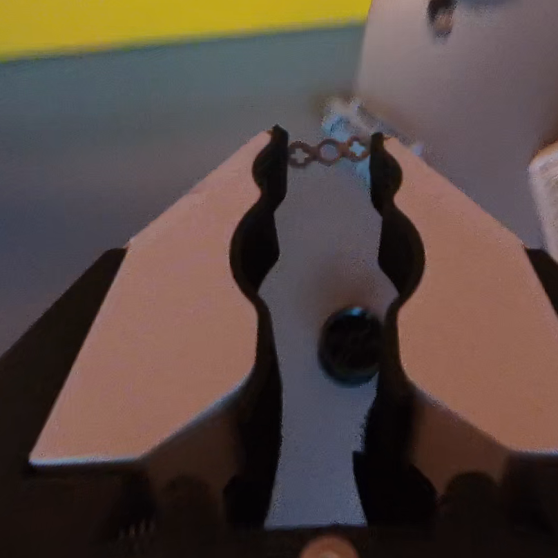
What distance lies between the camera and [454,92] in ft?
1.10

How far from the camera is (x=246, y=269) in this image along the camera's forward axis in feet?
0.32

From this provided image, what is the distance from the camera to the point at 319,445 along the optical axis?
9.93 inches

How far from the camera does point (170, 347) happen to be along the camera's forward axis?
82mm

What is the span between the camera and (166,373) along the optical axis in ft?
0.26

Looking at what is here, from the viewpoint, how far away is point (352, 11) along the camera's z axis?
0.35 metres

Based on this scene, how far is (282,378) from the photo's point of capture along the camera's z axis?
264 mm

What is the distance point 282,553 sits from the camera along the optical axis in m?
0.06

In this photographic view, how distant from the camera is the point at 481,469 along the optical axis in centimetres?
6.7
